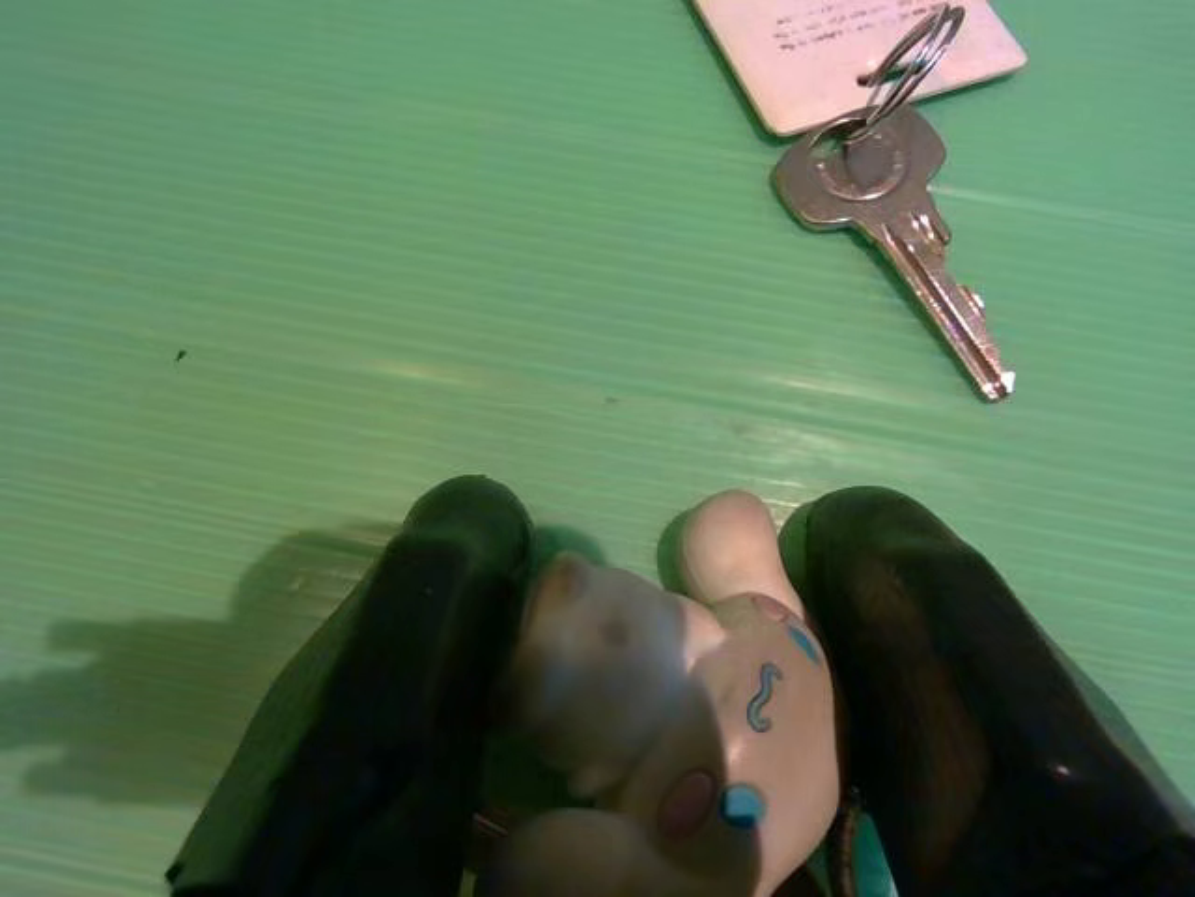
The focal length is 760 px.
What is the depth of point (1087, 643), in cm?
10.7
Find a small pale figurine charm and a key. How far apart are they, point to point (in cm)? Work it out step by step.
Small pale figurine charm: pixel (682, 711), depth ≈ 7.7 cm
Key: pixel (835, 182), depth ≈ 12.6 cm
Offset in the image plane ≈ 7.7 cm
Depth offset = 12.6 - 7.7 = 4.9 cm
Straight-line distance = sqrt(offset in the image plane^2 + depth offset^2) = sqrt(7.7^2 + 4.9^2) = 9.1 cm
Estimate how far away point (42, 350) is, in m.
0.121
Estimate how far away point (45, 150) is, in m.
0.133
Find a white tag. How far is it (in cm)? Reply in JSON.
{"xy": [798, 55], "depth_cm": 13.5}
